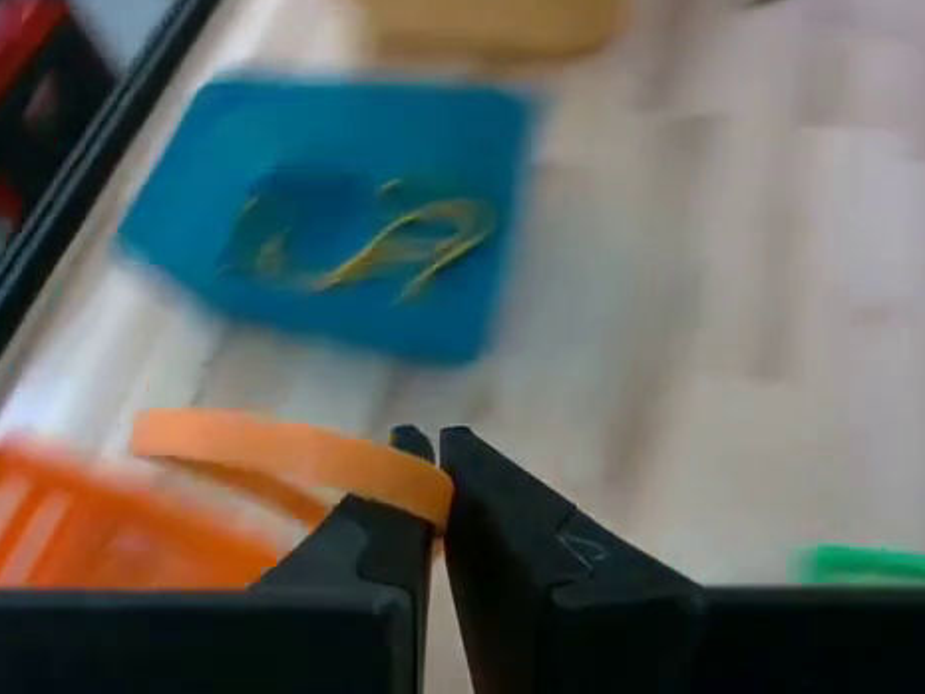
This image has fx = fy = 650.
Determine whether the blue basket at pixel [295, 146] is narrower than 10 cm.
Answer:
No.
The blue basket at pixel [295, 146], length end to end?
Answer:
18.5 cm end to end.
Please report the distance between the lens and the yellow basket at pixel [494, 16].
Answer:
That's 37.8 cm.
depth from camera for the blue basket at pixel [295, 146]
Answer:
About 37.4 cm.
